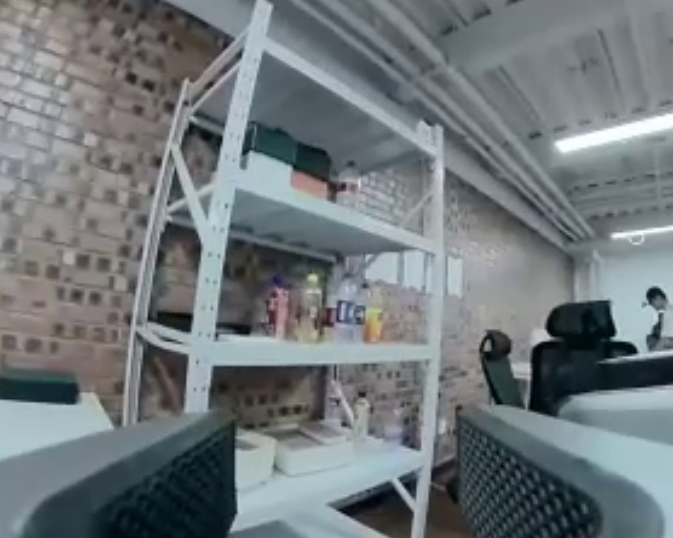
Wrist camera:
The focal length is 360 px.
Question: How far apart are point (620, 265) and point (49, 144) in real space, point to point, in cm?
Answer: 642.0

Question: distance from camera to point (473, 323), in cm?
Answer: 294.1

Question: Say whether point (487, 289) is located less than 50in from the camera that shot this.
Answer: no

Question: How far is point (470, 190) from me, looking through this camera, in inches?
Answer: 121.7

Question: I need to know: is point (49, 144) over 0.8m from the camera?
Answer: yes

